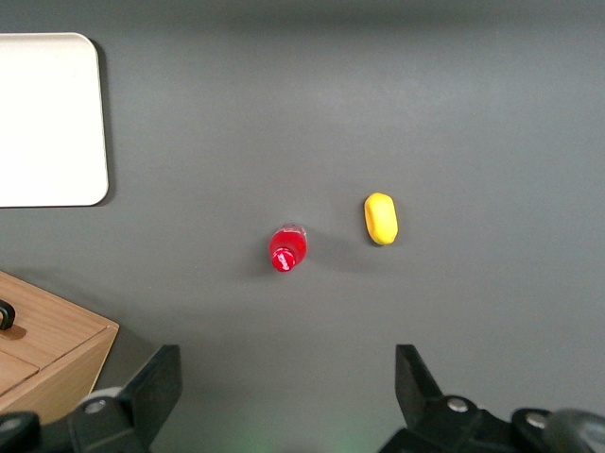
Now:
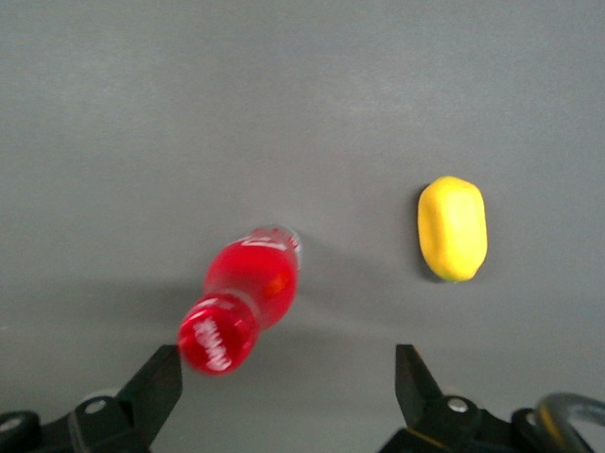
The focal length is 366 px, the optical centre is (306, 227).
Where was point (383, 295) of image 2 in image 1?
[350, 256]
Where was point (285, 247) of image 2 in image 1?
[299, 233]
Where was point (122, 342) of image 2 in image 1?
[216, 290]
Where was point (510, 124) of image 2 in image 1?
[409, 162]
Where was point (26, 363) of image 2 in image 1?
[166, 305]
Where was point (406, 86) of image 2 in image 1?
[354, 147]
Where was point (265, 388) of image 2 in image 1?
[292, 309]
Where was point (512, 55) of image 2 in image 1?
[407, 127]
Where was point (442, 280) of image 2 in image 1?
[378, 245]
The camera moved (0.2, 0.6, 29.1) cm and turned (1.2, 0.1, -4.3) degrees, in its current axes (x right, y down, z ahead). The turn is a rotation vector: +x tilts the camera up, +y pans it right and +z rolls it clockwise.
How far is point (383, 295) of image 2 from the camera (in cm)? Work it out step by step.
Match in image 1: (350, 256)
Lens distortion: small
Without the rotation = (350, 256) rotated by (-1.2, -0.1, 4.3) degrees = (347, 267)
Parallax in x = 347 - 383 = -36 px
Pixels from centre = 347 - 306 = 41 px
Depth = (focal length × move right - pixels from centre × move ahead) / parallax = (366 × 0.2 - 41 × 29.1) / (-36) = (73.2 - 1193.1) / (-36) = -1119.9 / (-36) = 31.1 cm
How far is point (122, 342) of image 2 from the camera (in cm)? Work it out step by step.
Match in image 1: (216, 290)
Lens distortion: small
Without the rotation = (216, 290) rotated by (-1.2, -0.1, 4.3) degrees = (210, 291)
Parallax in x = 210 - 122 = 88 px
Pixels from centre = 210 - 306 = -96 px
Depth = (focal length × move right - pixels from centre × move ahead) / parallax = (366 × 0.2 - (-96) × 29.1) / 88 = (73.2 - (-2793.6)) / 88 = 2866.8 / 88 = 32.6 cm
